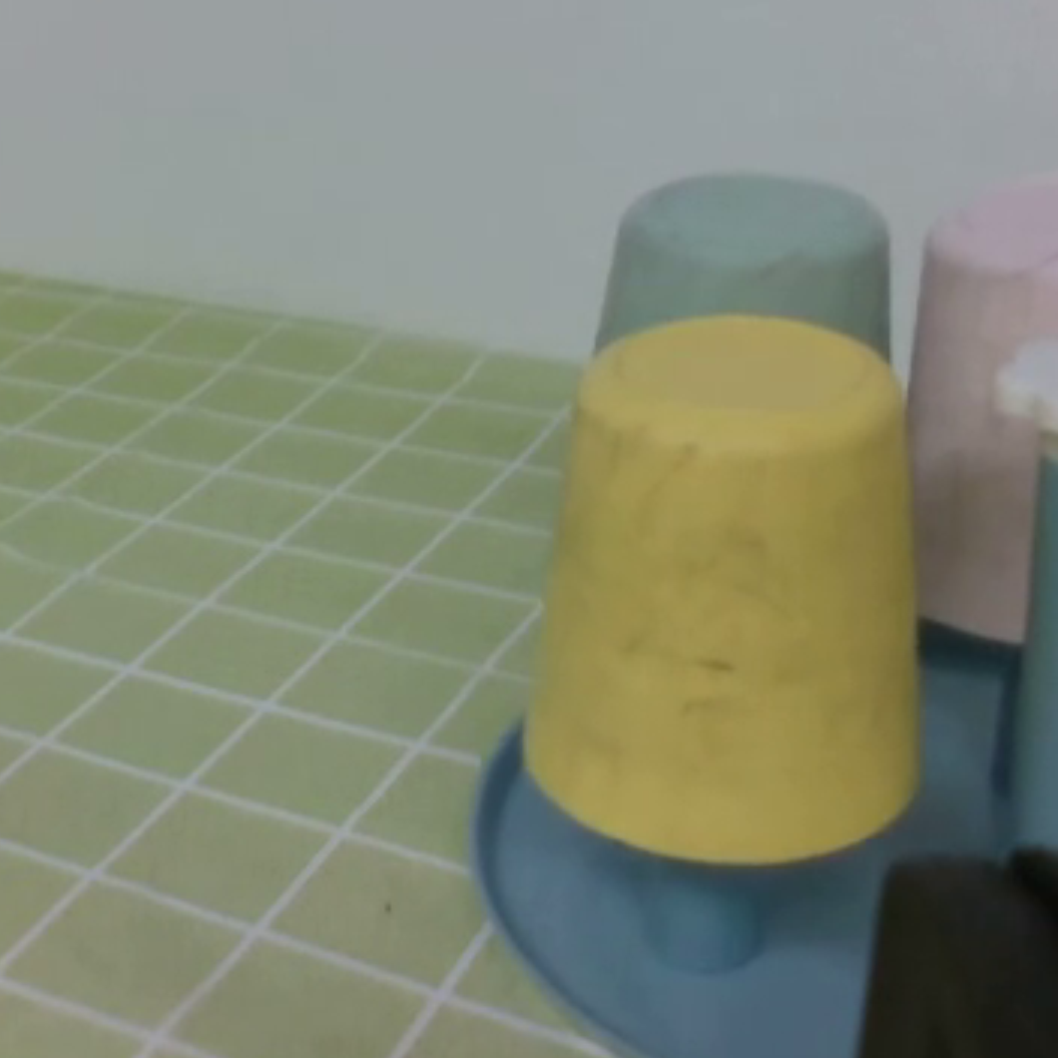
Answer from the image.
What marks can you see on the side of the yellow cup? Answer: It has dark scuffs and smudges on its side.
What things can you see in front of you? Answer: Three upside-down cups, a blue stand, a tablecloth
What depth does the camera see the blue cup stand at (740, 1005) at, in centimetres? Tell me briefly. Answer: Roughly 38.3 centimetres from the viewpoint.
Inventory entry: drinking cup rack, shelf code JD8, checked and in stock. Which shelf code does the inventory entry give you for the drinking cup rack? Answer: JD8
What width must the gripper clear to close on the yellow cup at (731, 593), in centimetres? Tell me briefly. Answer: It measures about 6.6 centimetres.
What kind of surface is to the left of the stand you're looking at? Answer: A green surface with a white grid
Nearer to camera: the mint-green cup at (740, 272), or the yellow cup at (731, 593)? Tell me briefly. Answer: I'd say the yellow cup.
